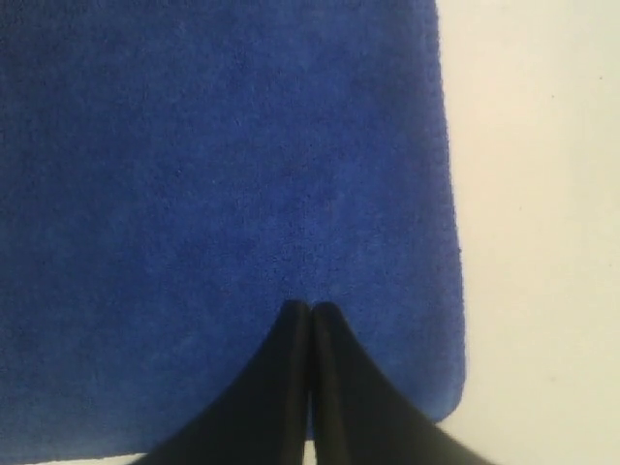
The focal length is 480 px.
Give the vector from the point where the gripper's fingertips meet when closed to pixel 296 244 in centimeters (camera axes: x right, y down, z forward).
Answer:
(-0.4, -2.0, 4.7)

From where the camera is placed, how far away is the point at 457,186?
0.167m

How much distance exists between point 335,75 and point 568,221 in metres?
0.094

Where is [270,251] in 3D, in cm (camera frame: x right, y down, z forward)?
(-1.3, 1.4, 16.8)

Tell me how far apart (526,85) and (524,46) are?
13 mm

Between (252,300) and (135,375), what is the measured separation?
0.051 meters

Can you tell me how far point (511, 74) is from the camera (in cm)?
16.2

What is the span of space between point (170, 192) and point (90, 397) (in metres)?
0.081

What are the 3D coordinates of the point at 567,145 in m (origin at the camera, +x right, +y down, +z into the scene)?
(0.088, -0.022, 0.163)

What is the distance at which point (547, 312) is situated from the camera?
6.65 inches

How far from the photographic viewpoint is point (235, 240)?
0.552 ft

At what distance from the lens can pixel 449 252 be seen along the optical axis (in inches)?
6.57

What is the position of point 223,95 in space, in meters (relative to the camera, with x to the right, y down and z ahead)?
(-0.029, -0.040, 0.164)

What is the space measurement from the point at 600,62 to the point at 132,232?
0.170 m

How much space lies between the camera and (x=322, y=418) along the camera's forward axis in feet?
0.264

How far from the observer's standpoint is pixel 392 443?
0.063m

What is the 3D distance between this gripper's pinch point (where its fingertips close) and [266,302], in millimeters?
51

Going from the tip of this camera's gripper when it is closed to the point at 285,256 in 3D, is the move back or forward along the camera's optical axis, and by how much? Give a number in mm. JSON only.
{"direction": "forward", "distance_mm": 48}

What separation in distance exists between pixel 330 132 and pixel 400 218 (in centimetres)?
3.8

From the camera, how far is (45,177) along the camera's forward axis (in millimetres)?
170

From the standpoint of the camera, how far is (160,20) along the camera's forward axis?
0.535ft

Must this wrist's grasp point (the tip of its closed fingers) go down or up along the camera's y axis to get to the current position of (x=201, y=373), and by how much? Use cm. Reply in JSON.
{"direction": "down", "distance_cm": 2.6}
